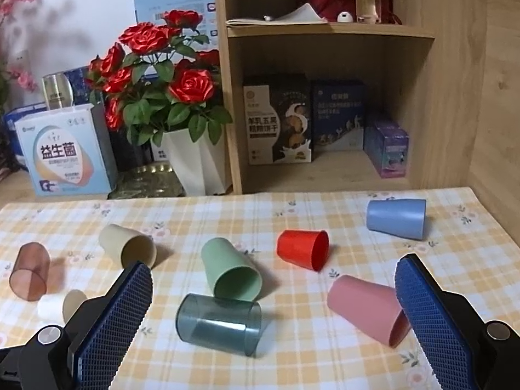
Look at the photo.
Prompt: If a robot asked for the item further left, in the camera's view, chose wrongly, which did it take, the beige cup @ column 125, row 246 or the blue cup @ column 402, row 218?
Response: the blue cup

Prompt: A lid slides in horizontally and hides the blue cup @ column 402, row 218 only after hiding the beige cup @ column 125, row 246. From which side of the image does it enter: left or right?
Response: left

